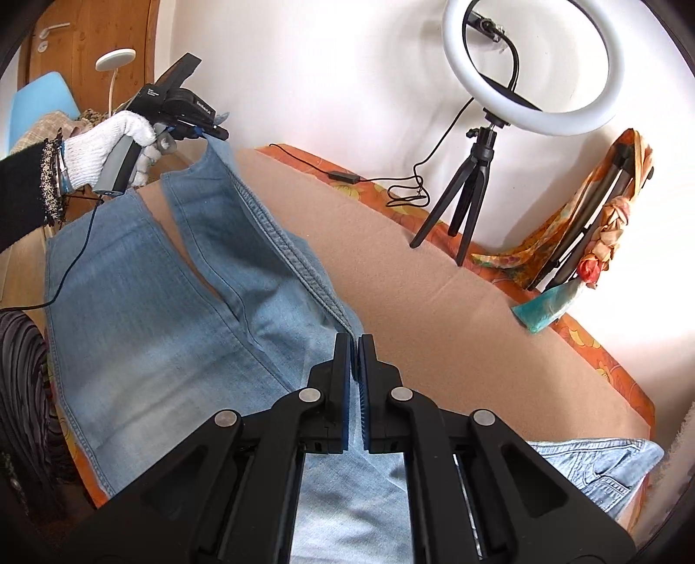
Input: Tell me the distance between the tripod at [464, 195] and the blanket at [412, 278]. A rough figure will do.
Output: 15 centimeters
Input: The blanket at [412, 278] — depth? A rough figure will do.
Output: 35 centimeters
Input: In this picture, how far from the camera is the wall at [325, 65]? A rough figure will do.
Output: 45 centimeters
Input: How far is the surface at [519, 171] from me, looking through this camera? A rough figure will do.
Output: 34 centimeters
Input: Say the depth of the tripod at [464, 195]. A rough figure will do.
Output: 37 centimeters
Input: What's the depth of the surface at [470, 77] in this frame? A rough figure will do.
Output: 24 centimeters
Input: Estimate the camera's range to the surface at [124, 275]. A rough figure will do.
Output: 26 centimeters
